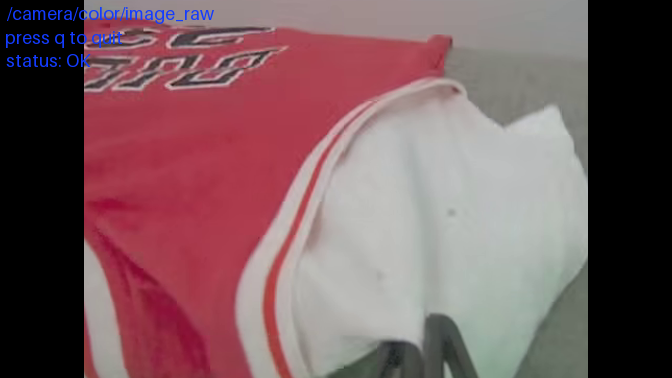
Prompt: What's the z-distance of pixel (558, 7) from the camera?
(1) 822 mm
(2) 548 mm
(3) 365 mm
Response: (3)

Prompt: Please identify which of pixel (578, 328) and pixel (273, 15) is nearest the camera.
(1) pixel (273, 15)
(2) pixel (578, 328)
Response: (2)

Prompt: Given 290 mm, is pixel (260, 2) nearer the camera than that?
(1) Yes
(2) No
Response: (2)

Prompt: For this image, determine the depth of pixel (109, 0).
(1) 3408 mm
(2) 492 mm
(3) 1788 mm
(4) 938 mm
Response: (2)

